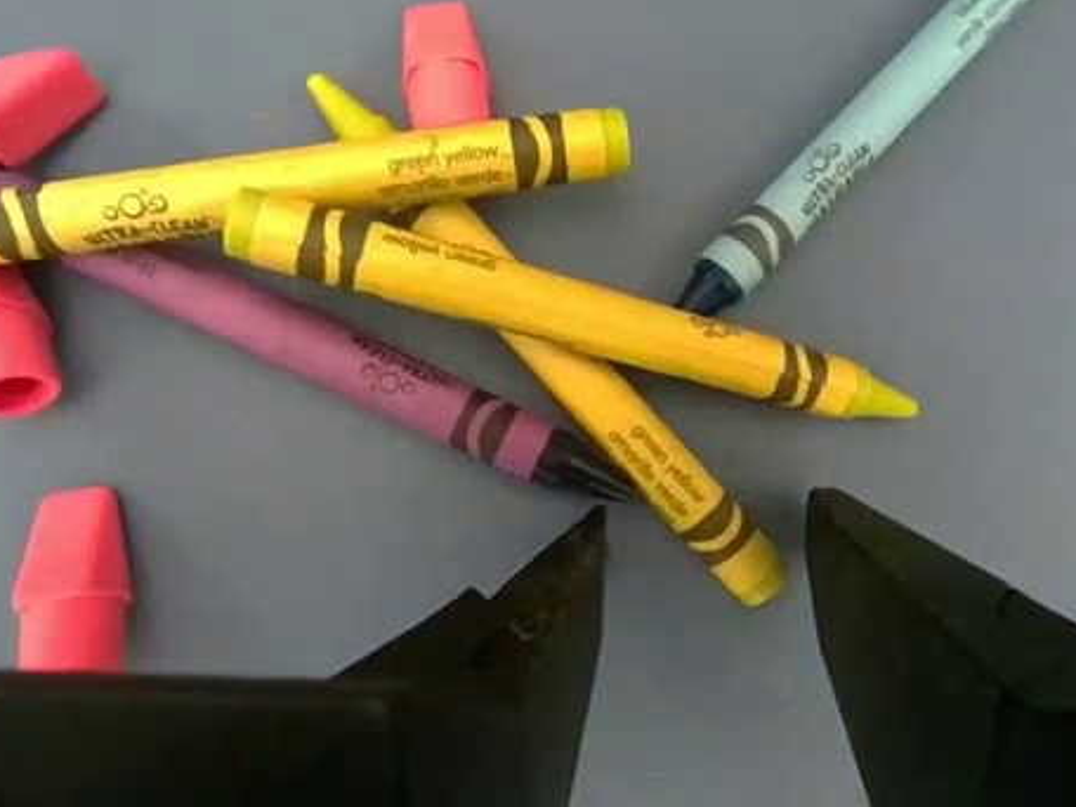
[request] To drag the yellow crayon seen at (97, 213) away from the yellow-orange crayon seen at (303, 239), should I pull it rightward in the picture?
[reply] No
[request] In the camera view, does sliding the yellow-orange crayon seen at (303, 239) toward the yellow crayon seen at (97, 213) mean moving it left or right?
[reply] Left
